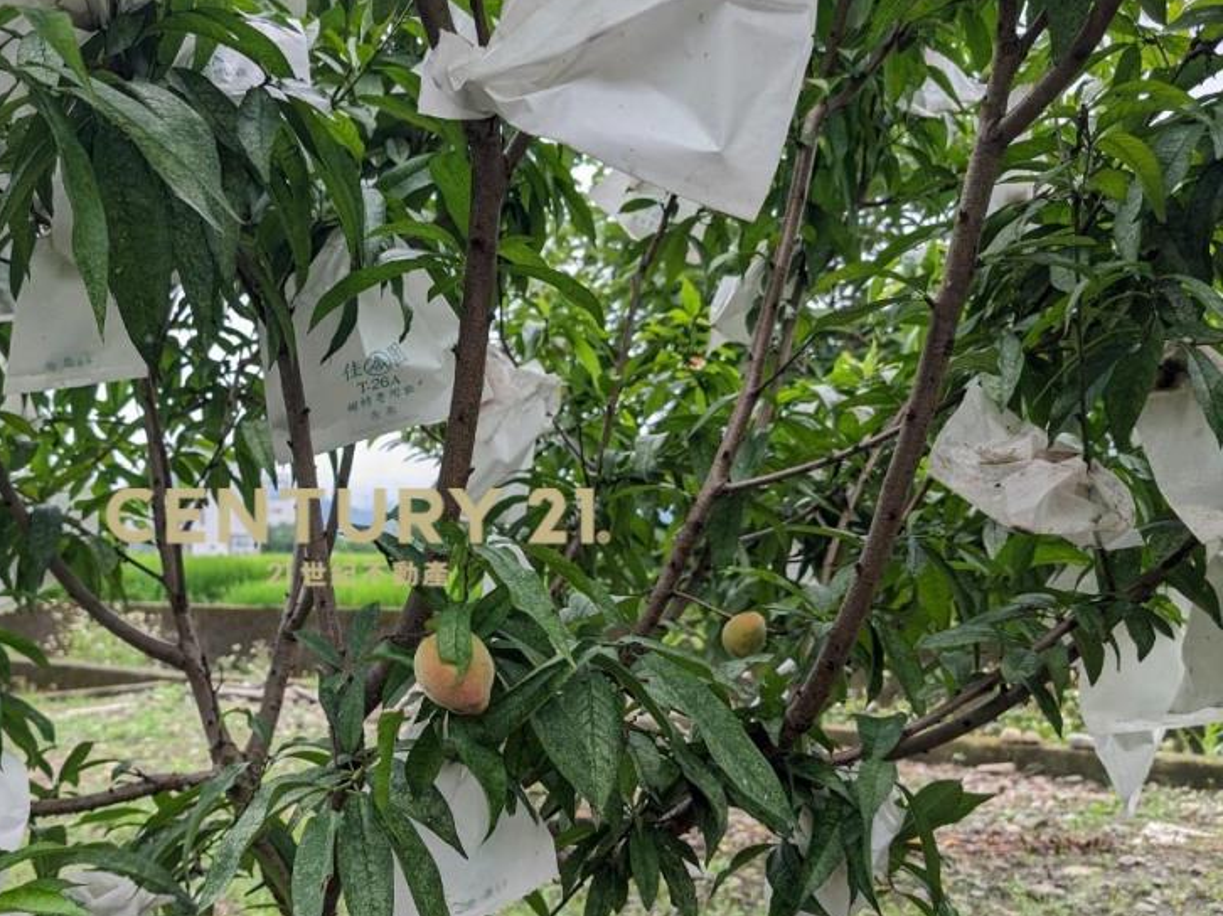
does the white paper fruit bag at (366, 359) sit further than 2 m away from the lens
no
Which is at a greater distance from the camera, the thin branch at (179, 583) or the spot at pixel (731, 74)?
the thin branch at (179, 583)
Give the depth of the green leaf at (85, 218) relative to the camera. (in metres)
1.16 m
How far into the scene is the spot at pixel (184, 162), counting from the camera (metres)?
1.16 m
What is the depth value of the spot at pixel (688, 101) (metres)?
1.24 m
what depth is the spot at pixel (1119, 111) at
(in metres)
1.55 m
